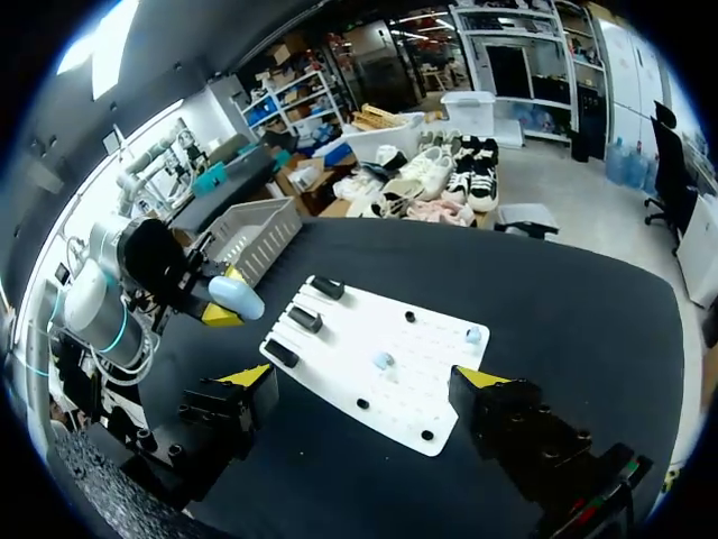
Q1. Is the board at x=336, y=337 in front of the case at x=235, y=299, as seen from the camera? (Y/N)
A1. N.

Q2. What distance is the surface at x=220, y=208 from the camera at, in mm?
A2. That's 1116 mm.

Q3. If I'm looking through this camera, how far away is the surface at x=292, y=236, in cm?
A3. It's 53.2 cm away.

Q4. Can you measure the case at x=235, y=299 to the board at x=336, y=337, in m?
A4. It's about 0.161 m.

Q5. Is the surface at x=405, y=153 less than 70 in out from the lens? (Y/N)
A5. Y.

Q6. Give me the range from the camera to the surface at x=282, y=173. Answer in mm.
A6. 1405 mm from the camera.

